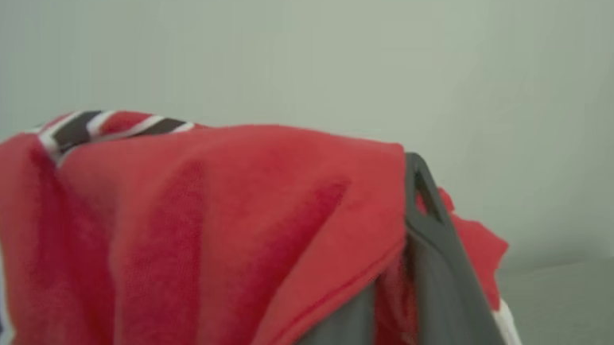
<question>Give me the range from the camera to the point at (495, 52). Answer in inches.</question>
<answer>16 inches</answer>
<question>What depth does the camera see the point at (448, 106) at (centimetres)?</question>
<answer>43 centimetres</answer>
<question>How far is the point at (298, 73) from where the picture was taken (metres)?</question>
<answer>0.39 metres</answer>
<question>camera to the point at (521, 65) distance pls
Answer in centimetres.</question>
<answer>41 centimetres</answer>
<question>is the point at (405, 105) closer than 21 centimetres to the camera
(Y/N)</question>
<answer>N</answer>
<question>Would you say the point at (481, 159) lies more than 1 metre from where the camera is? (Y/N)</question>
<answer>N</answer>
